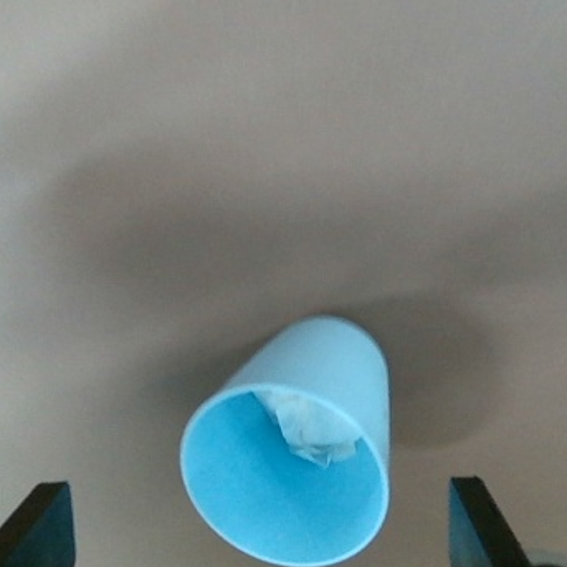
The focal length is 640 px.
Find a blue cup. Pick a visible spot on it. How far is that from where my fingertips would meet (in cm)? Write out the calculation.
Where the fingertips would meet: at (264, 486), depth ≈ 16.4 cm
Blue cup: at (286, 453), depth ≈ 25.8 cm
Forward = object depth - fingertip depth = 25.8 - 16.4 = 9.4 cm
Right of the fingertips ≈ 0.3 cm
Down from the fingertips ≈ 2.1 cm
Total distance = √(forward² + right² + down²) = √(9.4² + 0.3² + 2.1²) = 9.6 cm
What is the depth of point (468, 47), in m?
0.241
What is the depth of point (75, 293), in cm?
31.1
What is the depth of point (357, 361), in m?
0.241
